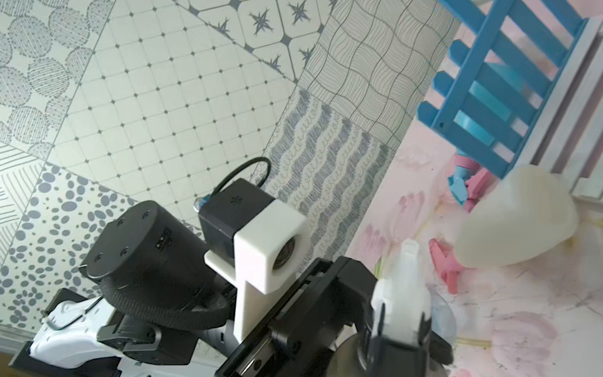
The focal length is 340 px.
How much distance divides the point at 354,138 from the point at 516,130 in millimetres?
410

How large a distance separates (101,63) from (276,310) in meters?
0.632

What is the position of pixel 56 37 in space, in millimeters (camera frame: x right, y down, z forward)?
(-414, -238, 647)

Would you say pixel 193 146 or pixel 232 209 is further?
pixel 193 146

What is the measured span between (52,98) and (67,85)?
0.111 feet

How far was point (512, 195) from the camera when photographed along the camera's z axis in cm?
30.2

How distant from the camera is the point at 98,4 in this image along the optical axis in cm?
64.9

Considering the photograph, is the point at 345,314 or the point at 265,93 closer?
the point at 345,314

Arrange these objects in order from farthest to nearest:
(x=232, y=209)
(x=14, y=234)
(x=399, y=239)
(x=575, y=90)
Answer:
(x=14, y=234)
(x=399, y=239)
(x=575, y=90)
(x=232, y=209)

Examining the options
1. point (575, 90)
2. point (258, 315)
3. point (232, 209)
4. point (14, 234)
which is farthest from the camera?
point (14, 234)

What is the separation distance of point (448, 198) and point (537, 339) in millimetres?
249

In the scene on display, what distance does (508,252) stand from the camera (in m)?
0.321

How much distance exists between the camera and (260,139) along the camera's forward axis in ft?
2.431

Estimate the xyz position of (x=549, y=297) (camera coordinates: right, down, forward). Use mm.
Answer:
(254, 104, 311)

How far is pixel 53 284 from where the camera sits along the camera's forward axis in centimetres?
72.8

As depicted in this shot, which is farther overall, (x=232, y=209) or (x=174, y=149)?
(x=174, y=149)

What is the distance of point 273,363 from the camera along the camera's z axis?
0.193m

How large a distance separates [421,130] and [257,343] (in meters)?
0.598

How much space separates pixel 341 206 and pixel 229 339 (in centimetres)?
59.5

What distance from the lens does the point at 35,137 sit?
2.196 feet

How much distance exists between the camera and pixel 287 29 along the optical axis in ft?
2.348

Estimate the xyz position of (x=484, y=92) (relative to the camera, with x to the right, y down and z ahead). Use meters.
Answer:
(0.237, -0.115, 0.418)

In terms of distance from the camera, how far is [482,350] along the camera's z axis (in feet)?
1.156
